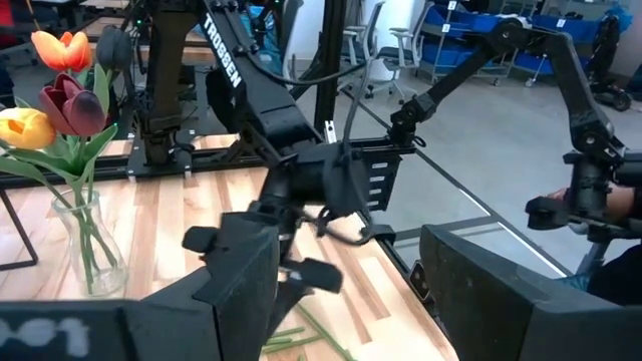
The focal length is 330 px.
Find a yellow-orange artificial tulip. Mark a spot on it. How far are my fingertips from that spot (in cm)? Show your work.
Where the fingertips would meet: pixel (353, 240), depth: about 11.0 cm
Yellow-orange artificial tulip: pixel (27, 131), depth: about 22.4 cm
Forward = object depth - fingertip depth = 22.4 - 11.0 = 11.4 cm
Right of the fingertips: about -21.6 cm
Down from the fingertips: about -5.5 cm
Total distance = sqrt(forward^2 + right^2 + down^2) = sqrt(11.4^2 + (-21.6)^2 + (-5.5)^2) = 25.0 cm
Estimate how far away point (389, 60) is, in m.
3.759
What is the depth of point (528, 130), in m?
3.803
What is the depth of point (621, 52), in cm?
491.9
